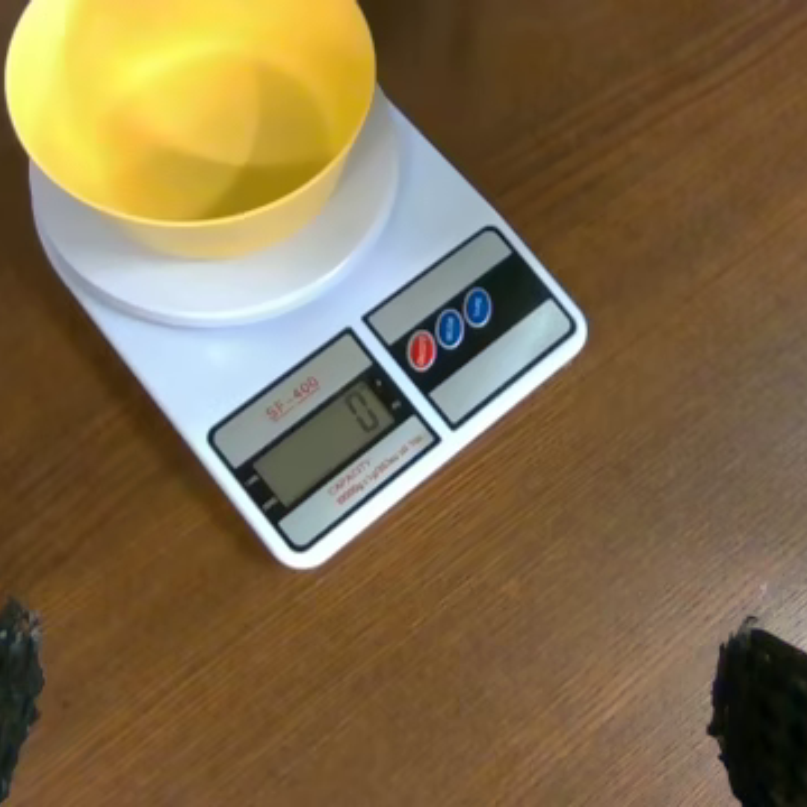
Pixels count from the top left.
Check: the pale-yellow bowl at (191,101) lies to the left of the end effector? Yep
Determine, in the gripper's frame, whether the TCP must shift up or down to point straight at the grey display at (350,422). down
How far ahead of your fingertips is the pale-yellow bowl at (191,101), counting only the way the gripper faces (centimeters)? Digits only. 23.5
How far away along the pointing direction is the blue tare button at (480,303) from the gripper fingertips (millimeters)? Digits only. 205
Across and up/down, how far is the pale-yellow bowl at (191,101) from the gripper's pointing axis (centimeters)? 7.7 to the left, then 5.4 up
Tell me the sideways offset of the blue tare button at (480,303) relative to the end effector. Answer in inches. 1.4 to the right
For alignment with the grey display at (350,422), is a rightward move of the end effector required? Nope
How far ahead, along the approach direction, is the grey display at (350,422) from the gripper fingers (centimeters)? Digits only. 17.1
